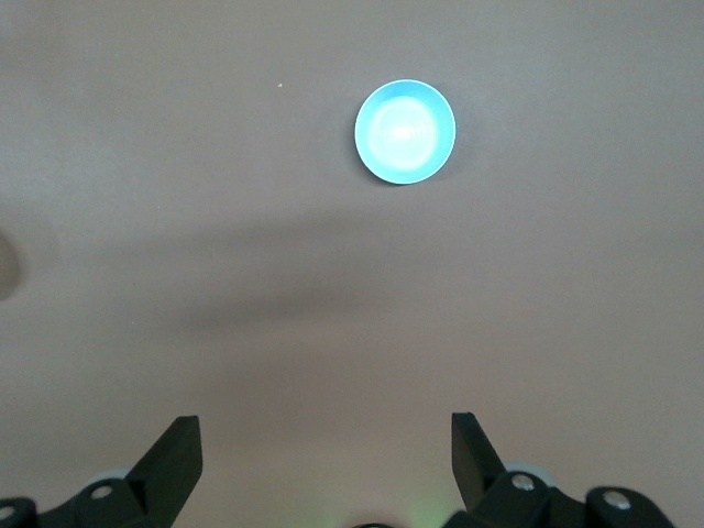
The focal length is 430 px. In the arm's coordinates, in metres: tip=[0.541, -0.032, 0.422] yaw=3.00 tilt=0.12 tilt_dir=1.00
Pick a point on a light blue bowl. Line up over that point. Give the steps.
Light blue bowl: pixel (404, 127)
Spot straight below the gripper: (359, 238)
Gap right in the image ~ 0.058 m
Gap up in the image ~ 0.143 m
Image right, in the arm's axes = (cos(yaw), sin(yaw)) = (cos(3.00), sin(3.00)) = (-0.990, 0.141)
Image up, in the arm's axes = (-sin(yaw), cos(yaw)) = (-0.141, -0.990)
Move = gap right * image right + gap up * image up = 0.058 * (-0.990, 0.141) + 0.143 * (-0.141, -0.990) = (-0.078, -0.133) m
Target = tip + move = (0.541, -0.032) + (-0.078, -0.133) = (0.463, -0.165) m
Distance to move = sqrt((-0.078)**2 + (-0.133)**2) = 0.154 m
Lined up already (within 0.02 m)? 0.154 >= 0.02, so no
